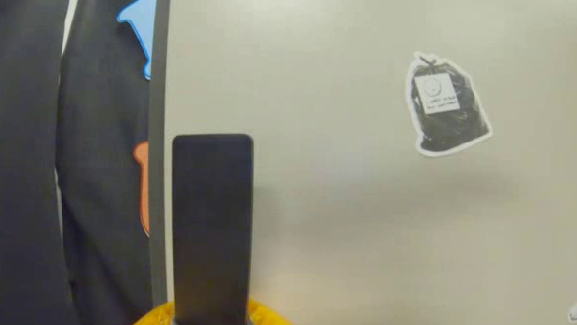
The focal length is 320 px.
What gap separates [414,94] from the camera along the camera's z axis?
0.439ft

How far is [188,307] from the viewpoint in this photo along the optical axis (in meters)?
0.107

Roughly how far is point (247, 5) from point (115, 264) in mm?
781

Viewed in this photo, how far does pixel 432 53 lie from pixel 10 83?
3.089 ft

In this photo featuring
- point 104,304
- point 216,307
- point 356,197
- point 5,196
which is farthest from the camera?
point 104,304

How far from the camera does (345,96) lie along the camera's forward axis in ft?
0.457

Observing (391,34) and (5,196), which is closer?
(391,34)

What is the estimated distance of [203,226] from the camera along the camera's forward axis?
0.361ft

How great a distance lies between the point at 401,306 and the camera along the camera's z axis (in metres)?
0.130

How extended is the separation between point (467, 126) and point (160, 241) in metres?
0.165

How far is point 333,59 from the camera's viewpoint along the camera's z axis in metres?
0.141

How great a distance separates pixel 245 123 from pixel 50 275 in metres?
0.869

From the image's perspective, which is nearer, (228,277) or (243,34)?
(228,277)

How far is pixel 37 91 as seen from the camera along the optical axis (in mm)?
645

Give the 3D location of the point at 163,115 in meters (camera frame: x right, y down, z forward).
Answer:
(-0.063, -0.028, 0.150)

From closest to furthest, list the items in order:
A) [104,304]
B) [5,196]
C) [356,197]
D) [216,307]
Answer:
[216,307] < [356,197] < [5,196] < [104,304]

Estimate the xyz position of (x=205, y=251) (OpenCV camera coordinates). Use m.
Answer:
(-0.030, 0.038, 0.110)

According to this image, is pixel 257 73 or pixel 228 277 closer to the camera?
pixel 228 277

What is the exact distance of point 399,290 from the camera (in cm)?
13.0

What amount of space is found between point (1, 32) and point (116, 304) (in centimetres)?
97.6

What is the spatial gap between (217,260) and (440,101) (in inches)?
4.92

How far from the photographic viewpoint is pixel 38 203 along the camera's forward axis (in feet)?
2.061

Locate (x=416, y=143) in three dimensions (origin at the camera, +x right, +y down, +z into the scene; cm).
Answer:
(5.8, -1.0, 13.3)
